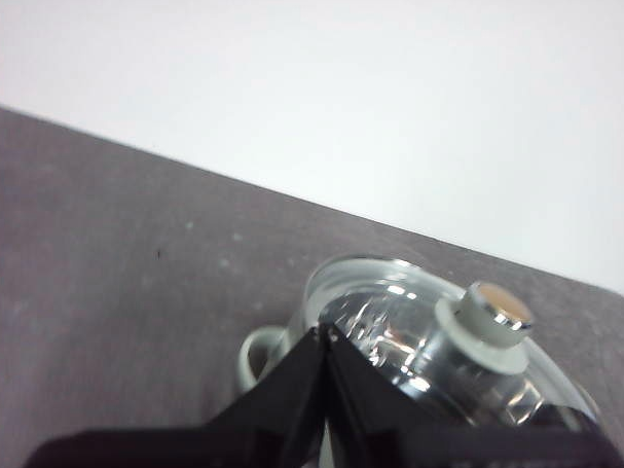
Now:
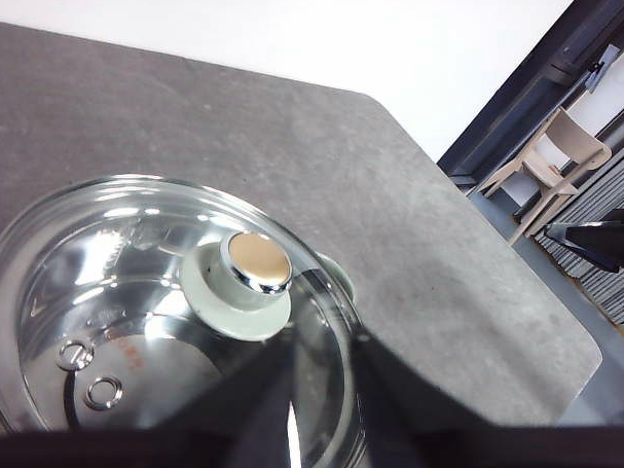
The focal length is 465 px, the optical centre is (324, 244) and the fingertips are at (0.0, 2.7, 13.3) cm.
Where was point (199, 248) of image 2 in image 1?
[450, 301]
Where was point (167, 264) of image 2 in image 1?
[419, 339]
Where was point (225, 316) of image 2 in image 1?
[474, 345]
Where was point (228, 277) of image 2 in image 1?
[477, 309]
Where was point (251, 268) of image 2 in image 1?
[498, 306]
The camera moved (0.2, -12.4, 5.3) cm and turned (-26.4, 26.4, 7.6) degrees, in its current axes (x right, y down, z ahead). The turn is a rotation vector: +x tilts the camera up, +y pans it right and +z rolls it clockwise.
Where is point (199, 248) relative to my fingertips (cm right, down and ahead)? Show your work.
In image 1: (450, 301)
Lens distortion: small
Without the rotation = (450, 301) rotated by (26.4, -26.4, -7.6) degrees = (221, 74)
Disparity in y = 74 - 248 = -174 px
Pixels from centre = 74 - 244 = -170 px
Depth = (focal length * move down - pixels from centre * move ahead) / disparity = (465 * (-12.4) - (-170) * 5.3) / (-174) = (-5766 - (-901)) / (-174) = -4865 / (-174) = 28.0 cm
Right of the camera = (x - centre x) * depth / focal length = (199 - 324) * 28.0 / 465 = -7.5 cm
Down from the camera = (y - centre y) * depth / focal length = (248 - 244) * 28.0 / 465 = 0.2 cm
From the fingertips = (right, down, depth) - fingertips = (-7.5, 0.2, 28.0) - (0.0, 2.7, 13.3) = (-7.5, -2.5, 14.7) cm
Between the fingers? no
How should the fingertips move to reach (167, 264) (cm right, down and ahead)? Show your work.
In image 1: (419, 339)
Lens distortion: small
Without the rotation = (419, 339) rotated by (26.4, -26.4, -7.6) degrees = (194, 118)
Disparity in y = 118 - 264 = -146 px
Pixels from centre = 118 - 244 = -126 px
Depth = (focal length * move down - pixels from centre * move ahead) / disparity = (465 * (-12.4) - (-126) * 5.3) / (-146) = (-5766 - (-667.8)) / (-146) = -5098.2 / (-146) = 34.9 cm
Right of the camera = (x - centre x) * depth / focal length = (167 - 324) * 34.9 / 465 = -11.8 cm
Down from the camera = (y - centre y) * depth / focal length = (264 - 244) * 34.9 / 465 = 1.5 cm
From the fingertips = (right, down, depth) - fingertips = (-11.8, 1.5, 34.9) - (0.0, 2.7, 13.3) = (-11.8, -1.2, 21.6) cm
Between the fingers? no
